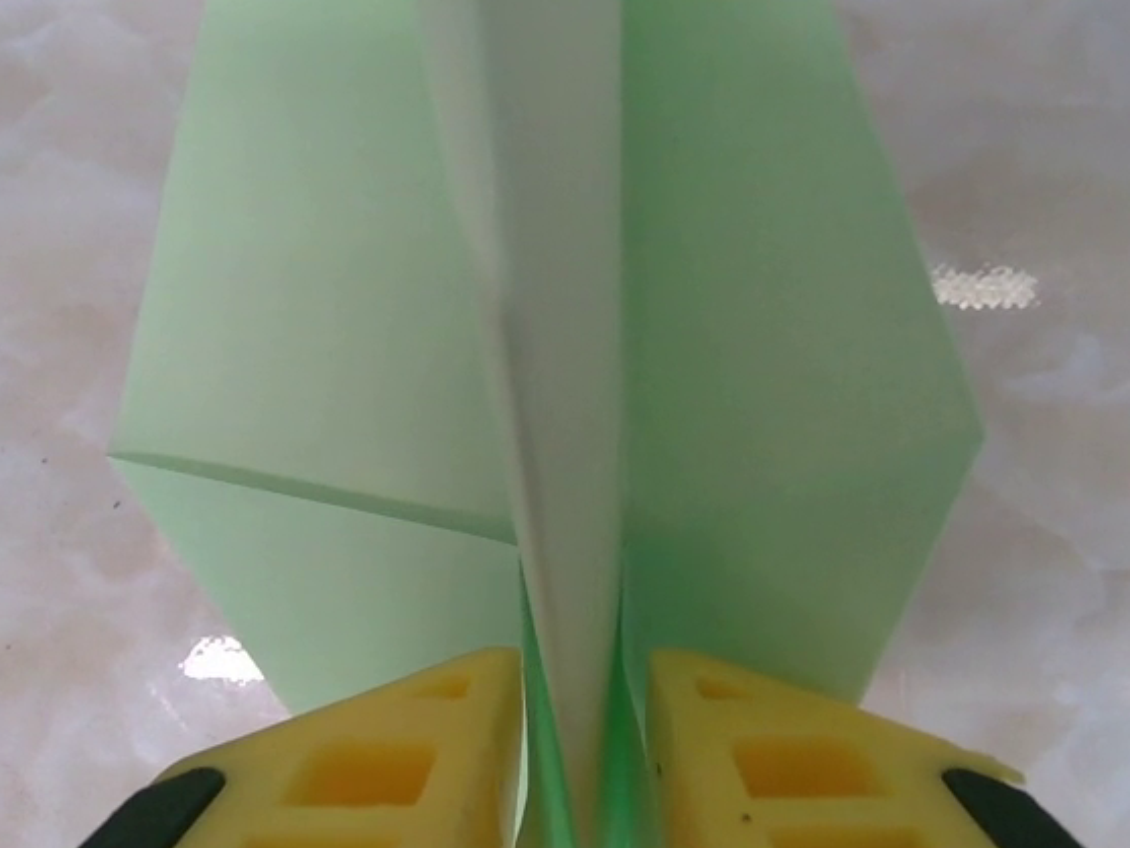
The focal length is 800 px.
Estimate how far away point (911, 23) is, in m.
0.10
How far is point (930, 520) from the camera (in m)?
0.11
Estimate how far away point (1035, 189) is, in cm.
10.0
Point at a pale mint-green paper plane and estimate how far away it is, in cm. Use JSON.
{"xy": [542, 299], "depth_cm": 10.5}
